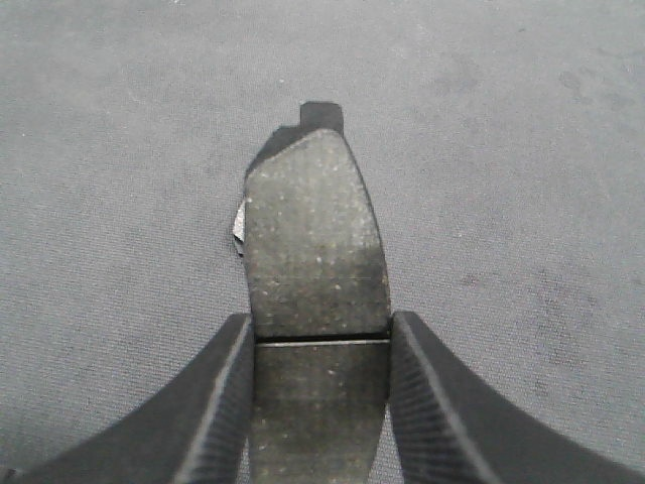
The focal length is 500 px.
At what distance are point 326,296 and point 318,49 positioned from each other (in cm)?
43.4

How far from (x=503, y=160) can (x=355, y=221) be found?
340mm

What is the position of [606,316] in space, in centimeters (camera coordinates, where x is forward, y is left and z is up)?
(34.5, -19.4, -6.2)

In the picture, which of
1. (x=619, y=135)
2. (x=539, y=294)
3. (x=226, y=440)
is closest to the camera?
(x=226, y=440)

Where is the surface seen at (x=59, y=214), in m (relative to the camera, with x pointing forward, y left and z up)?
(0.400, 0.208, 0.009)

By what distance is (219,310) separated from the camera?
35.3 centimetres

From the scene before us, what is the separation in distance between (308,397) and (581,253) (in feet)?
1.047

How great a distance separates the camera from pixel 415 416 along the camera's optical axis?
0.310 ft

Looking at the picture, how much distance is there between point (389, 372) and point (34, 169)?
0.409 m

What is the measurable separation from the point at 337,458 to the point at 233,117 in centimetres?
37.7

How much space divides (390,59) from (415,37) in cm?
4.4

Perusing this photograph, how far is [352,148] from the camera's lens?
43.2 centimetres

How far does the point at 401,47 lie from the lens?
1.655 feet

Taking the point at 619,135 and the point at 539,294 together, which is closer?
the point at 539,294

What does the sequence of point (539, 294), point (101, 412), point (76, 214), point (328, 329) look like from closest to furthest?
point (328, 329)
point (101, 412)
point (539, 294)
point (76, 214)

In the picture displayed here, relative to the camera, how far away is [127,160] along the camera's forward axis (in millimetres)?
428

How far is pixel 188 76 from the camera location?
19.19 inches

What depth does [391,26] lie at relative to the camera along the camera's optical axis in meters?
0.523

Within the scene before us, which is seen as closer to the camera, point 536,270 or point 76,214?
point 536,270

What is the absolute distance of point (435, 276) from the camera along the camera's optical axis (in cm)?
36.3

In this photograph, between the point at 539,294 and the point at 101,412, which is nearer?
the point at 101,412

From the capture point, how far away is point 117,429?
0.072 m

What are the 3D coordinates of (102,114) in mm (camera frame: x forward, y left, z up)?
(460, 200, 102)
